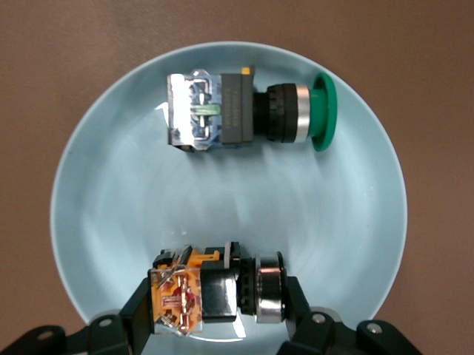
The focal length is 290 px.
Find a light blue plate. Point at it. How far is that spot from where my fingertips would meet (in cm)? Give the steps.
Where the fingertips would meet: at (221, 289), depth ≈ 16.4 cm
Light blue plate: at (134, 197), depth ≈ 16.3 cm
Ahead = object depth − fingertip depth = 16.3 − 16.4 = -0.1 cm
Right of the fingertips ≈ -4.9 cm
Down from the fingertips ≈ -5.2 cm
Total distance = √(ahead² + right² + down²) = √((-0.1)² + (-4.9)² + (-5.2)²) = 7.1 cm
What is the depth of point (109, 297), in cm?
16.3
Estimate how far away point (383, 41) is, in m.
0.165
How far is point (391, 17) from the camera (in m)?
0.163
